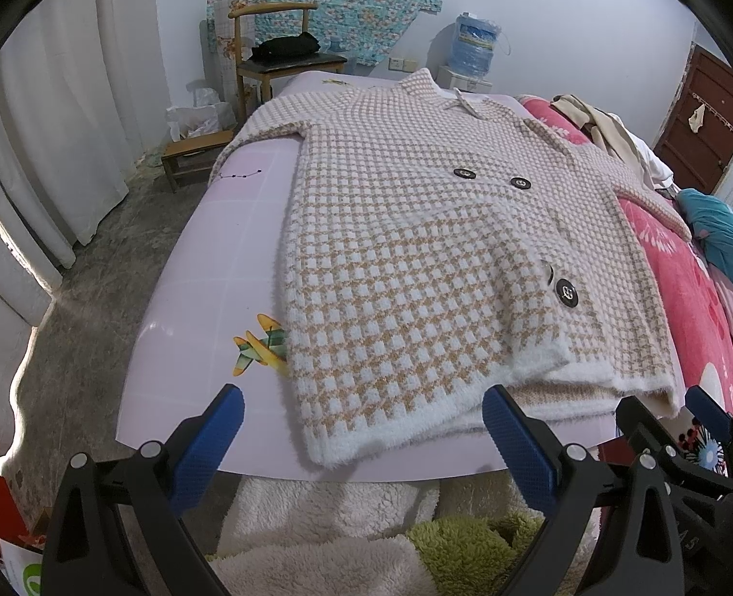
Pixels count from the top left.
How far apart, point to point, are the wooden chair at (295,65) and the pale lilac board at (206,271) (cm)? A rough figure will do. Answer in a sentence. The distance of the wooden chair at (295,65) from the pale lilac board at (206,271) is about 114 centimeters.
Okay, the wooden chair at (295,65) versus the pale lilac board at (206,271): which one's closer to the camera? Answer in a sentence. Checking the wooden chair at (295,65) against the pale lilac board at (206,271), the one with less depth is the pale lilac board.
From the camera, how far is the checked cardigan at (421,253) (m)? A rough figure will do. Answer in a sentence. The z-distance from the camera to the checked cardigan at (421,253) is 0.22 meters.
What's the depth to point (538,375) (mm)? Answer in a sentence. Looking through the camera, point (538,375) is about 158 millimeters away.
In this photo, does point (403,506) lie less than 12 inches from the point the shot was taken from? Yes.
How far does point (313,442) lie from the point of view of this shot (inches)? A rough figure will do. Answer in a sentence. The estimated depth of point (313,442) from the camera is 5 inches.
